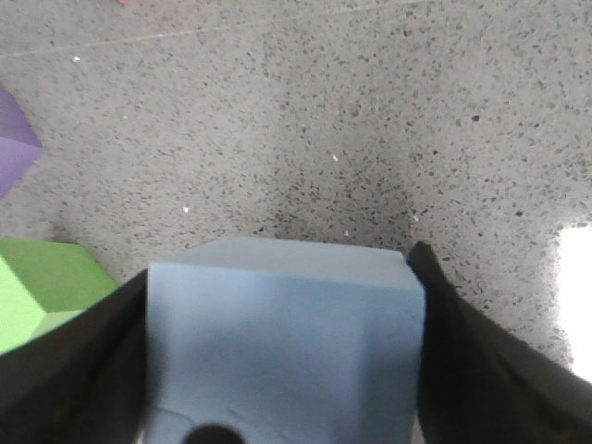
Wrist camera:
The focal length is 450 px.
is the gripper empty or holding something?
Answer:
holding something
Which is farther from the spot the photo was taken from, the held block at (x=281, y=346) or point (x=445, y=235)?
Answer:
Point (x=445, y=235)
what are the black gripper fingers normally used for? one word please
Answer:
grasping
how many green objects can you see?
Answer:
there's one green object.
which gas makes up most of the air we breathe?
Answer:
nitrogen
